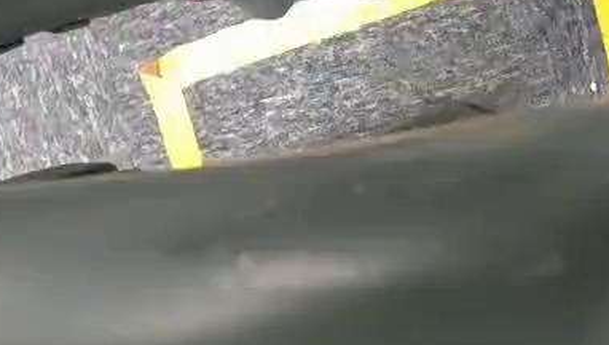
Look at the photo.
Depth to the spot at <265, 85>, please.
75.3 cm
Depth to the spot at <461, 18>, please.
64.6 cm
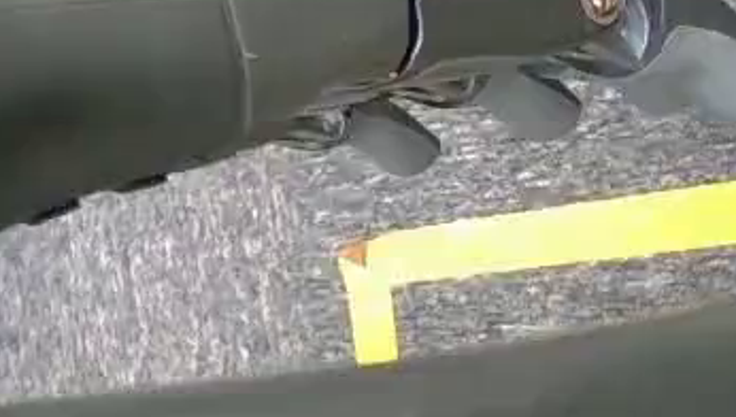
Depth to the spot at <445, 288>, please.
74.4 cm
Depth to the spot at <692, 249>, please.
62.7 cm
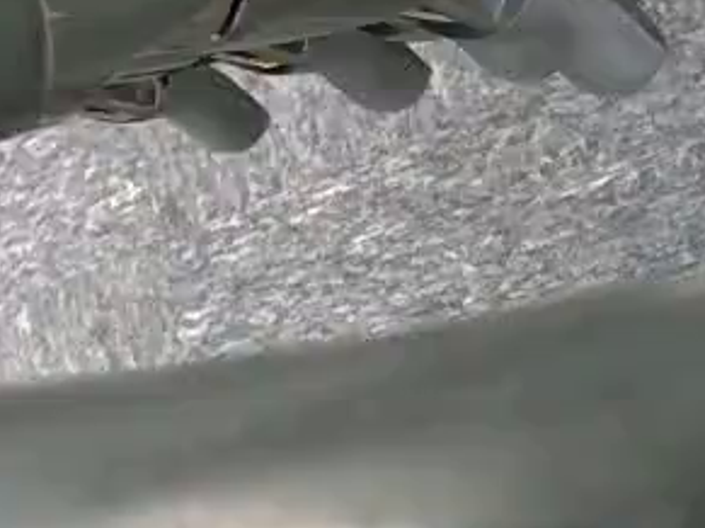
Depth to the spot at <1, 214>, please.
91.8 cm
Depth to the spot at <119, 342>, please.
84.9 cm
